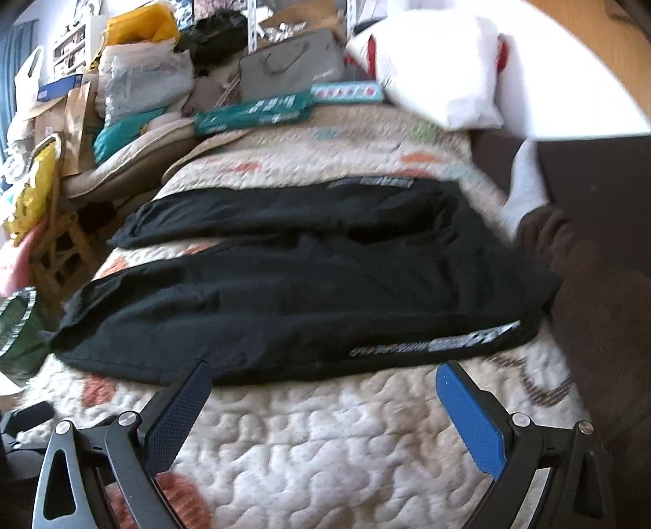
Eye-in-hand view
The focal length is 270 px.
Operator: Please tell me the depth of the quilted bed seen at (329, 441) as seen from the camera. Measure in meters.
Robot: About 0.135 m
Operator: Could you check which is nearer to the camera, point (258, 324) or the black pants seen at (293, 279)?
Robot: Point (258, 324)
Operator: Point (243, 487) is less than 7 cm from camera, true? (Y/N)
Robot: N
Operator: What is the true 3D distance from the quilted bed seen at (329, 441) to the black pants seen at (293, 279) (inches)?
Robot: About 5.6 in
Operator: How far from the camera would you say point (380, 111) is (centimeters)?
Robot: About 63.3 cm
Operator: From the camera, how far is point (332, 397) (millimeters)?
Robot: About 160 mm
